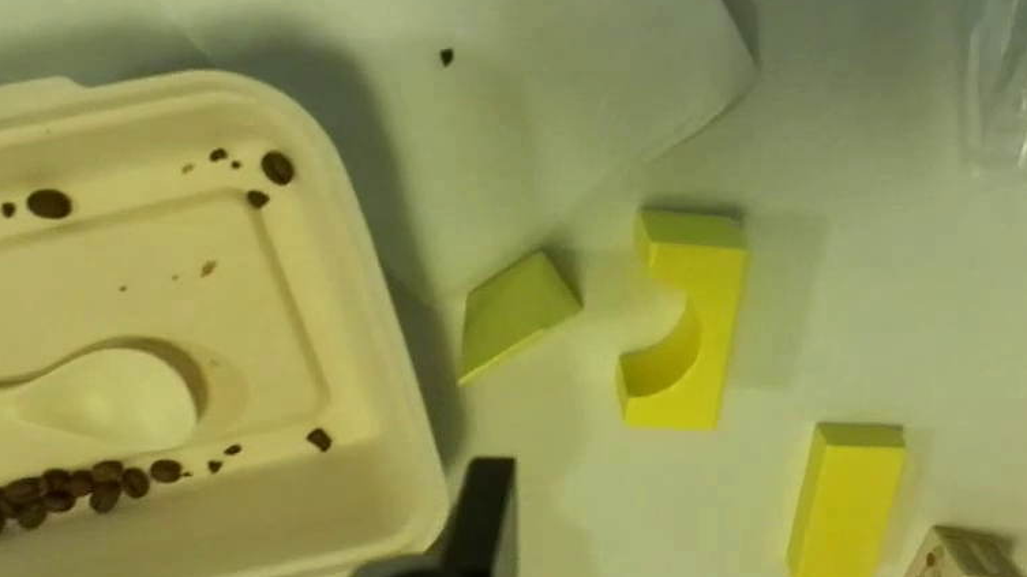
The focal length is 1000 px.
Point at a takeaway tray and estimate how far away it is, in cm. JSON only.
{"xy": [367, 263], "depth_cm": 26.5}
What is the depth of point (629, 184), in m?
0.31
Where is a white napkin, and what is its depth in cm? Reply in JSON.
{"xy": [532, 48], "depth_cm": 28.3}
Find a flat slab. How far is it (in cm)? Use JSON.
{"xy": [847, 510], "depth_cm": 35.1}
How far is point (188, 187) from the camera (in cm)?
29.4
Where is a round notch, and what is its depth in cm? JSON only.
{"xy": [715, 321], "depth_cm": 30.0}
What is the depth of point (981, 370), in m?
0.35
